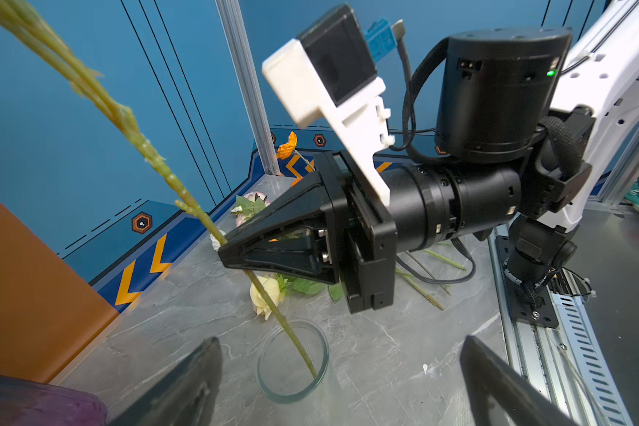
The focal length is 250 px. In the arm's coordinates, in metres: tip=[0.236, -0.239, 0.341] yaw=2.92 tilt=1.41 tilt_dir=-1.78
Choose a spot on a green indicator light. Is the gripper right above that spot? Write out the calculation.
Green indicator light: pixel (550, 72)
Where the gripper would land: below the image
Offset right in the image ≈ 0.112 m
Offset up in the image ≈ 0.087 m
Image right, in the arm's axes = (cos(yaw), sin(yaw)) = (cos(2.92), sin(2.92)) = (-0.976, 0.220)
Image up, in the arm's axes = (-sin(yaw), cos(yaw)) = (-0.220, -0.976)
Move = offset right × image right + offset up × image up = 0.112 × (-0.976, 0.220) + 0.087 × (-0.220, -0.976) = (-0.128, -0.060) m
New position = tip + move = (0.236, -0.239) + (-0.128, -0.060) = (0.108, -0.299) m
Length of the move = √((-0.128)² + (-0.060)²) = 0.141 m
Lined up (within 0.02 m)? 0.141 ≥ 0.02, so no
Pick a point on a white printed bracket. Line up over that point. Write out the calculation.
White printed bracket: pixel (342, 120)
Where the gripper would land: below the image
Offset right in the image ≈ 0.007 m
Offset up in the image ≈ 0.074 m
Image right, in the arm's axes = (cos(yaw), sin(yaw)) = (cos(2.92), sin(2.92)) = (-0.976, 0.220)
Image up, in the arm's axes = (-sin(yaw), cos(yaw)) = (-0.220, -0.976)
Move = offset right × image right + offset up × image up = 0.007 × (-0.976, 0.220) + 0.074 × (-0.220, -0.976) = (-0.023, -0.071) m
New position = tip + move = (0.236, -0.239) + (-0.023, -0.071) = (0.213, -0.310) m
Length of the move = √((-0.023)² + (-0.071)²) = 0.075 m
Lined up before the move (within 0.02 m)? 0.075 ≥ 0.02, so no
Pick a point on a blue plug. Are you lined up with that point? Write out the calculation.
Blue plug: pixel (379, 34)
Where the gripper would land: below the image
Offset right in the image ≈ 0.027 m
Offset up in the image ≈ 0.092 m
Image right, in the arm's axes = (cos(yaw), sin(yaw)) = (cos(2.92), sin(2.92)) = (-0.976, 0.220)
Image up, in the arm's axes = (-sin(yaw), cos(yaw)) = (-0.220, -0.976)
Move = offset right × image right + offset up × image up = 0.027 × (-0.976, 0.220) + 0.092 × (-0.220, -0.976) = (-0.047, -0.084) m
New position = tip + move = (0.236, -0.239) + (-0.047, -0.084) = (0.189, -0.323) m
Length of the move = √((-0.047)² + (-0.084)²) = 0.096 m
Lined up (within 0.02 m)? 0.096 ≥ 0.02, so no
